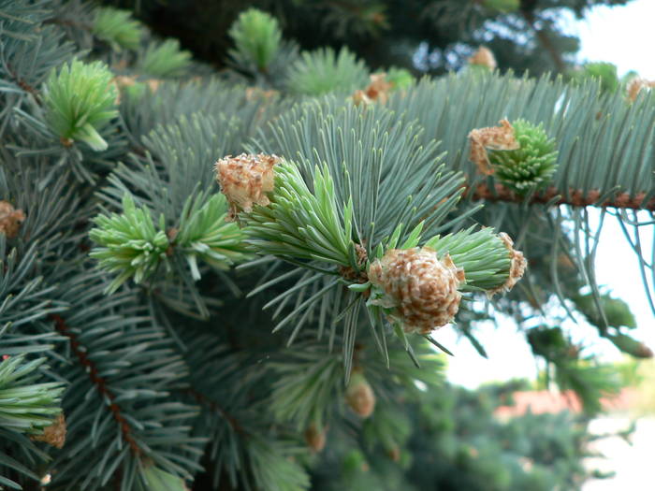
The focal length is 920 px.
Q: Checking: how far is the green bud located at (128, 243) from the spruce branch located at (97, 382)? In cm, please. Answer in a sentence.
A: They're about 3.8 cm apart.
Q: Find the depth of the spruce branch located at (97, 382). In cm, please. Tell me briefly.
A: 19.9 cm from the camera.
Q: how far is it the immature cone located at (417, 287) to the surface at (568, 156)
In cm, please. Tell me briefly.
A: ~6.1 cm
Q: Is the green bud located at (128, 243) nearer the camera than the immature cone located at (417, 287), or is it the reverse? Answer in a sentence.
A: The immature cone is nearer the lens.
